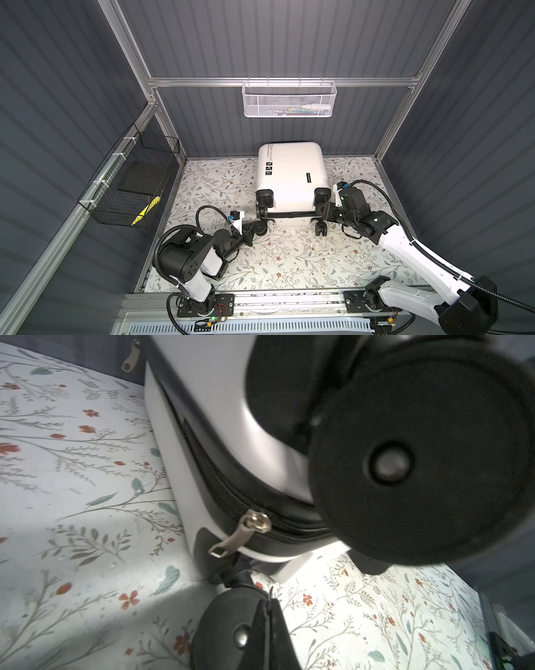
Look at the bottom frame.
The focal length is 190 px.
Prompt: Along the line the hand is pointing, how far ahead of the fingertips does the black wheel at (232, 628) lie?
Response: Still 1 centimetre.

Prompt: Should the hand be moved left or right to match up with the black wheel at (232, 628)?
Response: It's left for the black wheel at (232, 628).

